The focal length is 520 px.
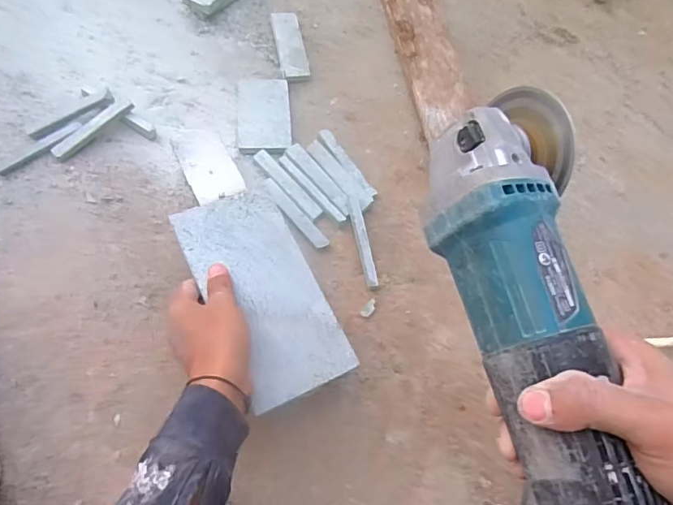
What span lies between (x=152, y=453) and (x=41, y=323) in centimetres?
24.5

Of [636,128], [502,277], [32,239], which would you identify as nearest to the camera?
[502,277]

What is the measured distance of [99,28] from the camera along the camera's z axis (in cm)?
64.3

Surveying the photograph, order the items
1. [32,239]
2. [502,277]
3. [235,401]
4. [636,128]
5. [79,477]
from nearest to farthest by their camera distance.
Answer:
[502,277]
[235,401]
[79,477]
[32,239]
[636,128]

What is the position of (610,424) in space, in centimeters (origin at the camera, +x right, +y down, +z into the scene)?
(12.1, 7.6, 23.2)

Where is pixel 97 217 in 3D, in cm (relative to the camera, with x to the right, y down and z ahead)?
(-25.2, -3.7, 53.8)

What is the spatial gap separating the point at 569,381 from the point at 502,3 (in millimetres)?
621

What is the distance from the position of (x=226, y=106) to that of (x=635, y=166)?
48.2cm

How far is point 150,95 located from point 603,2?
2.016ft

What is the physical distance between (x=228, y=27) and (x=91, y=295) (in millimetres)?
374

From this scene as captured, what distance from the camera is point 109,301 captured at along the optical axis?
509mm

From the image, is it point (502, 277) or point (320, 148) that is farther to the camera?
point (320, 148)

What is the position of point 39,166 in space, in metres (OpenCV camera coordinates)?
(-0.322, -0.093, 0.555)

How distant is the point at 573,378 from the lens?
0.794 feet

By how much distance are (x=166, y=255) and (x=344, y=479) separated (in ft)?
0.910

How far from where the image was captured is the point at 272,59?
0.637 meters

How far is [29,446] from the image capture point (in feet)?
1.477

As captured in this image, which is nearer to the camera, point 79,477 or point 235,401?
point 235,401

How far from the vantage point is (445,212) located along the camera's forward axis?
0.297m

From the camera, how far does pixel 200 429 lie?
33.5cm

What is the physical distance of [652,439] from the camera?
0.745ft

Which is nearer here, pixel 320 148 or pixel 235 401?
pixel 235 401

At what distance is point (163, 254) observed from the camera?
0.527 metres
